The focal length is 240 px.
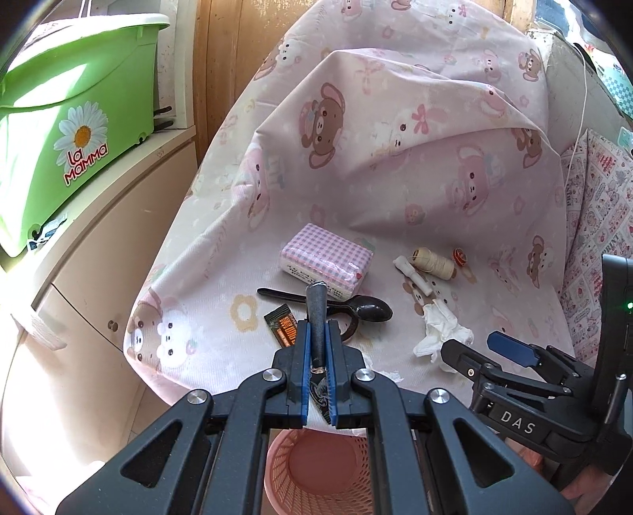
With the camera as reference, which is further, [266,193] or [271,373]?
[266,193]

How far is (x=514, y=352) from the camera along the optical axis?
0.496 feet

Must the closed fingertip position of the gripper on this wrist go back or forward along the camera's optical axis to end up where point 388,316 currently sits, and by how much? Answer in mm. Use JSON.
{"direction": "forward", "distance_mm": 65}

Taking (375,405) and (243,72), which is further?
(243,72)

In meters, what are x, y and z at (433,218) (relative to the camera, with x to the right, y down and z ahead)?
(0.138, -0.053, 0.256)

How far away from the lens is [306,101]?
0.707 feet

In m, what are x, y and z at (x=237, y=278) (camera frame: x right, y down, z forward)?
(-0.071, 0.013, 0.217)

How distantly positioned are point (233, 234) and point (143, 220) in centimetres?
30.3

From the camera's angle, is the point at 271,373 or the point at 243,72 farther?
the point at 243,72

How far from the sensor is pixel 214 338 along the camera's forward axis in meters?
0.176

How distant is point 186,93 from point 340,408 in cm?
56.1

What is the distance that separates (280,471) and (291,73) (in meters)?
0.644

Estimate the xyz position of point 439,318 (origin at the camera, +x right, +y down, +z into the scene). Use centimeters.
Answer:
(11.6, 5.0, 20.2)

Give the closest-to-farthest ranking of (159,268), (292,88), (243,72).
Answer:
(159,268) → (292,88) → (243,72)

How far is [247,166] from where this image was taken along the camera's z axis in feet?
0.698

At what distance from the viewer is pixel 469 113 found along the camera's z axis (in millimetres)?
165

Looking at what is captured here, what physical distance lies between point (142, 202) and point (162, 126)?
19.3 cm

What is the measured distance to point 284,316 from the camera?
19.1cm

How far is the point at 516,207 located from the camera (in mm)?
223

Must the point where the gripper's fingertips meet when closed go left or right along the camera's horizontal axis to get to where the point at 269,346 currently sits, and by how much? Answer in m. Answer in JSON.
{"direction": "left", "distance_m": 0.036}

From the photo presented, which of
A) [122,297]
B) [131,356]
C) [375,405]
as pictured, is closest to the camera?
[375,405]

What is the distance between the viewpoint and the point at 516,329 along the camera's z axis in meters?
0.218

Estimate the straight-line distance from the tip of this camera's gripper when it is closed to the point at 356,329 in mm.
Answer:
75

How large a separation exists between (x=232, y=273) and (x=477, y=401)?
8.56 inches

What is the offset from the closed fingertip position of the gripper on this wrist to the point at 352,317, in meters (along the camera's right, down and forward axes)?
(0.032, 0.010, 0.068)

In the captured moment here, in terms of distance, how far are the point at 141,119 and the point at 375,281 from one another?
1.666 feet

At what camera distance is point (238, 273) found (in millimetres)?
220
